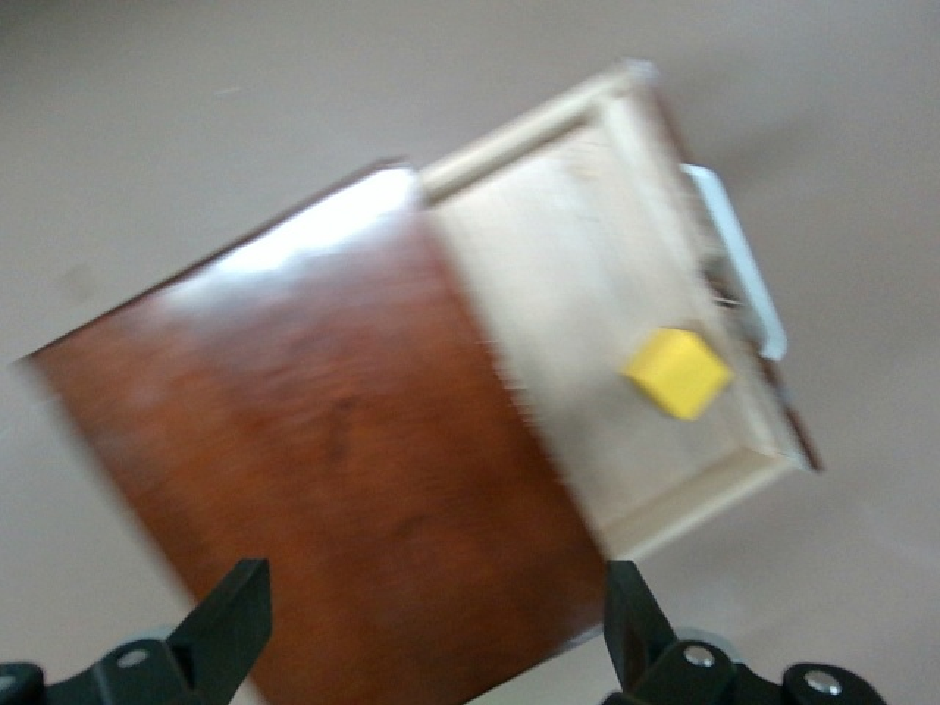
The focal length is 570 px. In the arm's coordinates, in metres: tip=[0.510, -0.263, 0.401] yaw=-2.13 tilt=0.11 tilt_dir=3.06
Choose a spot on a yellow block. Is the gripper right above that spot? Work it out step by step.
Yellow block: pixel (673, 367)
Going straight down, the gripper lands at: (441, 398)
Offset right in the image: about 0.174 m
Offset up in the image: about 0.004 m
Image right, in the arm's axes = (cos(yaw), sin(yaw)) = (cos(-2.13), sin(-2.13)) = (-0.531, -0.848)
Image up, in the arm's axes = (-sin(yaw), cos(yaw)) = (0.848, -0.531)
Move = offset right * image right + offset up * image up = 0.174 * (-0.531, -0.848) + 0.004 * (0.848, -0.531) = (-0.089, -0.150) m
New position = tip + move = (0.510, -0.263) + (-0.089, -0.150) = (0.421, -0.413) m
Distance to move = sqrt((-0.089)^2 + (-0.150)^2) = 0.174 m
Lined up (within 0.02 m)? 0.174 >= 0.02, so no
